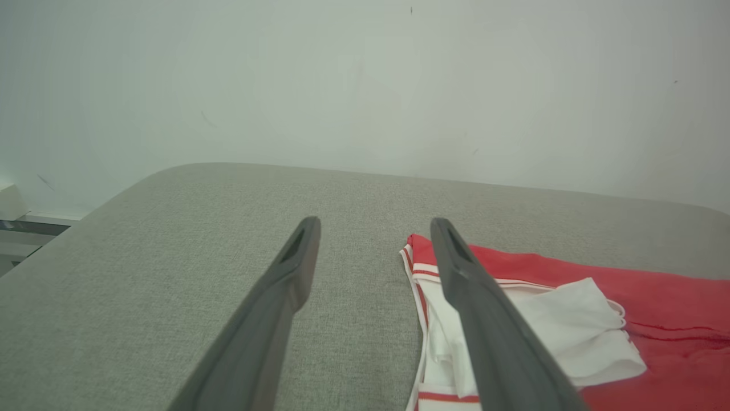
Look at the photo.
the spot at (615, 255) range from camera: 0.299m.
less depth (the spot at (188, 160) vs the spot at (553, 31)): The spot at (553, 31).
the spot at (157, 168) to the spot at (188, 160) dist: 0.082m.
